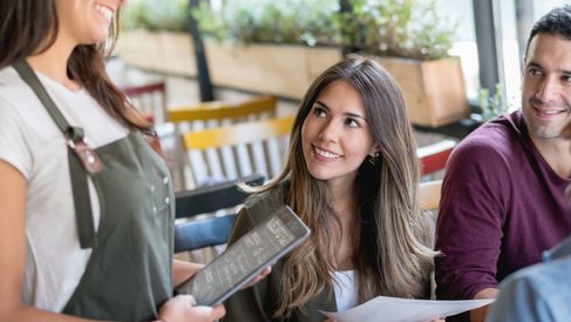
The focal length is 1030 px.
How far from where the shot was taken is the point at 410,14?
341cm

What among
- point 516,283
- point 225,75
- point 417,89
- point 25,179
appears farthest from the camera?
point 225,75

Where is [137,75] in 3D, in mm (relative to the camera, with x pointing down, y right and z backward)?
(-582, -1010, -7046)

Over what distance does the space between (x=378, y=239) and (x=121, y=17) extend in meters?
0.64

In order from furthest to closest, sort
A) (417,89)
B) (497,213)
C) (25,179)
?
(417,89) → (497,213) → (25,179)

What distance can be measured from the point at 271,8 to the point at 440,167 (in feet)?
7.16

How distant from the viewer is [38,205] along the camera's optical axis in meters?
1.22

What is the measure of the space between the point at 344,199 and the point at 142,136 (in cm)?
64

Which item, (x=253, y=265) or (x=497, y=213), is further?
(x=497, y=213)

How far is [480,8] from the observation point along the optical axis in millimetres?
3291

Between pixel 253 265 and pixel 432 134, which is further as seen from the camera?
pixel 432 134

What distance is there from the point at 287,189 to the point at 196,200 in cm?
49

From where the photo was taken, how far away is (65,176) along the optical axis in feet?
4.02

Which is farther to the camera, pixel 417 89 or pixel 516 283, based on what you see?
pixel 417 89

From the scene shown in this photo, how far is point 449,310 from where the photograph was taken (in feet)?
4.81

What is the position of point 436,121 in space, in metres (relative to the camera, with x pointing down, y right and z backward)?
(-0.12, 0.48, -3.26)

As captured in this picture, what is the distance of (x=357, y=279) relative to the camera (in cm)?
185

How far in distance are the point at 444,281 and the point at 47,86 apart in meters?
0.90

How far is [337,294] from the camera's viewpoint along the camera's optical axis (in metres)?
1.83

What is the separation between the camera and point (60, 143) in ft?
4.05

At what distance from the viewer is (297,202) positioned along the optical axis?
187 cm

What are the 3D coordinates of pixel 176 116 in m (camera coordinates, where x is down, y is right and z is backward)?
(-0.17, -0.41, -3.90)

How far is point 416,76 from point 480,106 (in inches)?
8.6
